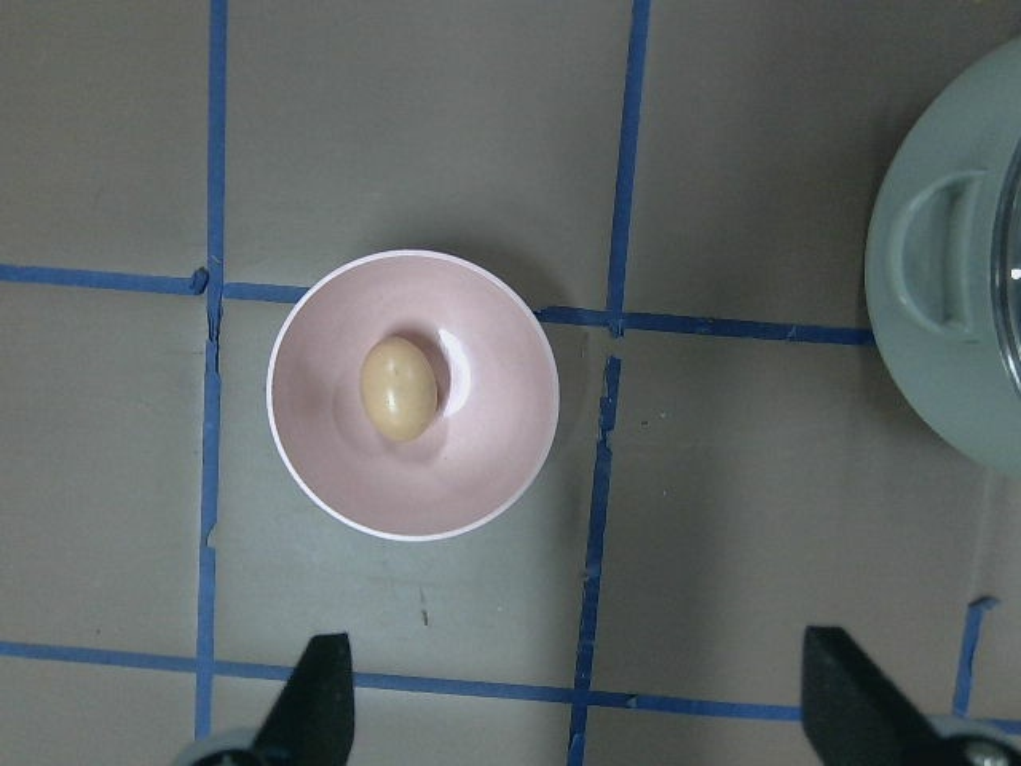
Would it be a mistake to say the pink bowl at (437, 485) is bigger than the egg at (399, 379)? No.
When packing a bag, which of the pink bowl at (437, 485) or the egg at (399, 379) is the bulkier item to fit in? The pink bowl.
